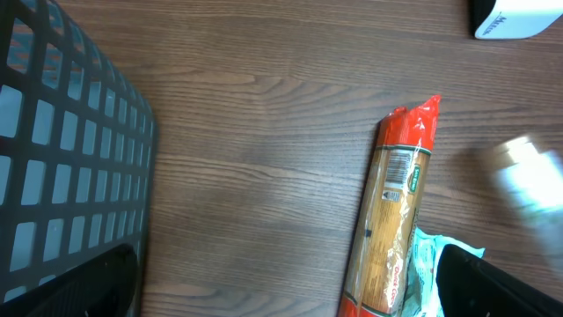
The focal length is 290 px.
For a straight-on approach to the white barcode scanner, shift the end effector 281 mm to the right and 74 mm up.
